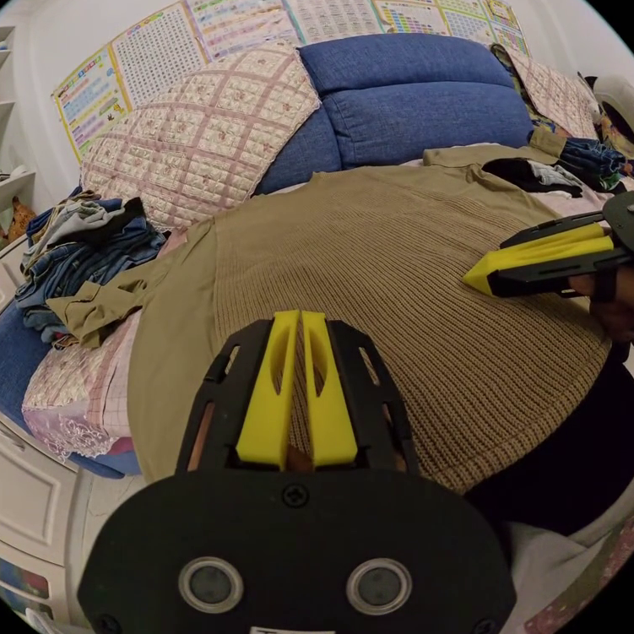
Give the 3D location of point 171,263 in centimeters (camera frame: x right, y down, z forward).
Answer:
(-49.6, -18.4, 70.7)

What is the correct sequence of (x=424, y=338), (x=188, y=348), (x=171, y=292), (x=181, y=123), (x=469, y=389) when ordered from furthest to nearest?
(x=181, y=123) > (x=171, y=292) > (x=188, y=348) > (x=424, y=338) > (x=469, y=389)

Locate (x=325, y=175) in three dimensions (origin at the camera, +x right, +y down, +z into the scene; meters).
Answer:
(0.045, -0.633, 0.954)

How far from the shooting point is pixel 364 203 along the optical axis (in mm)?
639

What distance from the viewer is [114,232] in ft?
2.18

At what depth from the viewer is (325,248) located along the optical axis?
486 mm

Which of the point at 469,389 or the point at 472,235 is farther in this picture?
the point at 472,235

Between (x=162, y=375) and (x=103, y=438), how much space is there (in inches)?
11.81

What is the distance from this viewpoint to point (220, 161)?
2.800 feet

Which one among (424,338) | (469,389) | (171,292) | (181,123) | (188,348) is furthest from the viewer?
(181,123)

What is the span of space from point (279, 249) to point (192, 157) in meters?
0.79

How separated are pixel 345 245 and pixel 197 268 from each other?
0.38m

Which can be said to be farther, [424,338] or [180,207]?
[180,207]

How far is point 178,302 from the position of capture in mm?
467

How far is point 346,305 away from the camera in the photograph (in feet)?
1.13

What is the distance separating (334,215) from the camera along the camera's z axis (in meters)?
0.61

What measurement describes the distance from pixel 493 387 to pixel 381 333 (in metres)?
0.14

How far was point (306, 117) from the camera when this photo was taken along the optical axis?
839 millimetres

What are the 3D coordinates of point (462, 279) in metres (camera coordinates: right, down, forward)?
(0.210, -0.053, 0.305)

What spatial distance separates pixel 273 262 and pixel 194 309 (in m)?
0.19

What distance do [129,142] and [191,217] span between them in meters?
0.59

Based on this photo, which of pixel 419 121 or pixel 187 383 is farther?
pixel 419 121

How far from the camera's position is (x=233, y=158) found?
85.5cm
